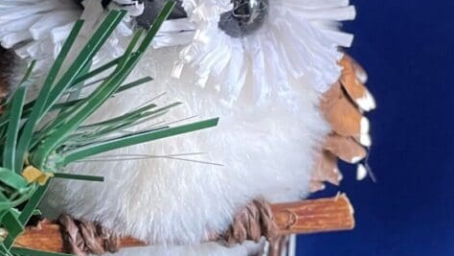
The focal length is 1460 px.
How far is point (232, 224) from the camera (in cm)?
28.7
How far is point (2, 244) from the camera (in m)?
0.245
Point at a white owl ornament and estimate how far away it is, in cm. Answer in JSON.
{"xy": [199, 69], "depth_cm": 27.2}
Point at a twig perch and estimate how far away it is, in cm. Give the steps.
Pixel: (281, 215)
Edge pixels: (13, 243), (352, 212)
Apparent span = sqrt((352 - 13)^2 + (243 - 212)^2) = 340 px
Physical span ≈ 6.6 cm
Distance = focal length * physical span / apparent span = 1460 * 6.6 / 340 = 28.3 cm
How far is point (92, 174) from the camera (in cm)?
27.9
